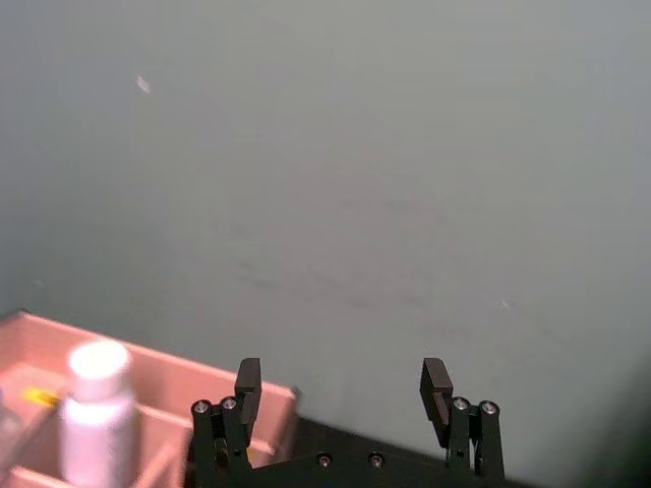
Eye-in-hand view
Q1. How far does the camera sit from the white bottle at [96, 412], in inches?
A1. 9.9

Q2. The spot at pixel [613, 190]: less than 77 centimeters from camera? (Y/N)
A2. Y

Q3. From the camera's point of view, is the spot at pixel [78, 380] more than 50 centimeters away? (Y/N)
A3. N

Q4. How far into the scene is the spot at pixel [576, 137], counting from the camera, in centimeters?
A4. 37.9

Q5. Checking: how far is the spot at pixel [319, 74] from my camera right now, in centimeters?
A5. 40.7

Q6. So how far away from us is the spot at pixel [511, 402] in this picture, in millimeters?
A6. 466

